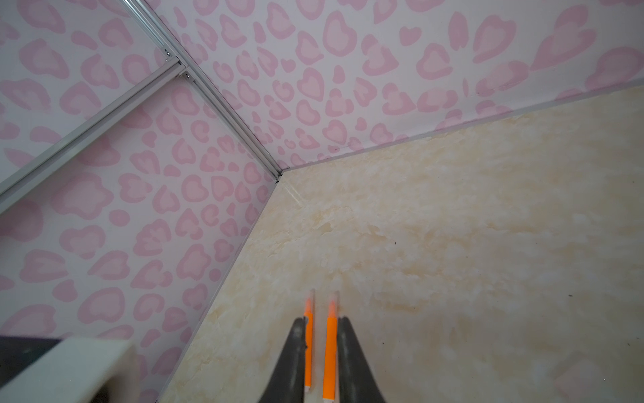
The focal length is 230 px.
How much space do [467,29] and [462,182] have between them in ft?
0.79

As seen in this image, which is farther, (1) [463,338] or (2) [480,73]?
(2) [480,73]

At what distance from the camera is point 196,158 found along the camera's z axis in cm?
63.1

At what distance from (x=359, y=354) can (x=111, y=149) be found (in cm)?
64.8

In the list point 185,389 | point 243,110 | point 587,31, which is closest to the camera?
point 587,31

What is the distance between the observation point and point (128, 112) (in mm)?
520

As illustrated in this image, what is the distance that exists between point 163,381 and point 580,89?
1.01 metres

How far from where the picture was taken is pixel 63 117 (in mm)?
438

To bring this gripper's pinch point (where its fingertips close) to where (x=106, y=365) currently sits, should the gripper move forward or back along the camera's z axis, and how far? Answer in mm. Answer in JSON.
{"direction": "back", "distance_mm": 28}

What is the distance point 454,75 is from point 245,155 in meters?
0.61

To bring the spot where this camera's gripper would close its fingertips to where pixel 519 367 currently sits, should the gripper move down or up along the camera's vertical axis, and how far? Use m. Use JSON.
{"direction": "down", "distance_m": 0.104}

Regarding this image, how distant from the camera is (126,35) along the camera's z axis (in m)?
0.52

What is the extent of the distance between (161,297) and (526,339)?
2.234 ft

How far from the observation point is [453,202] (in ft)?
1.22

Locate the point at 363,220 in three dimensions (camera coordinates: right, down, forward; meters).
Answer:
(0.087, 0.033, 0.451)

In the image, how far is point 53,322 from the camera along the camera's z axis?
0.41 metres

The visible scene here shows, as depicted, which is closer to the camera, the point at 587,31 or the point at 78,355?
the point at 78,355

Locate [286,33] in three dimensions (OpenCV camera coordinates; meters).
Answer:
(-0.072, -0.338, 0.482)

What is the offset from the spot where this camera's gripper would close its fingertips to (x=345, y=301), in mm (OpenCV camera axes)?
(43, 100, 273)

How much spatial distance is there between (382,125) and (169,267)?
0.62 m

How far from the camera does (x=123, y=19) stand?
1.708 feet

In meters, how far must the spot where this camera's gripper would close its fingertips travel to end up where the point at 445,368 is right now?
0.25

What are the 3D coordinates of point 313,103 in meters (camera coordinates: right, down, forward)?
(-0.018, -0.240, 0.583)

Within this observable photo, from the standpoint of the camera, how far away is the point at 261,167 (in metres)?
0.80

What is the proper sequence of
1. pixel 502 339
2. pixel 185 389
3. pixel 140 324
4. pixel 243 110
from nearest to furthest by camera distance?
pixel 502 339 < pixel 185 389 < pixel 140 324 < pixel 243 110

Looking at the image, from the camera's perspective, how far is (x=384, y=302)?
1.095ft
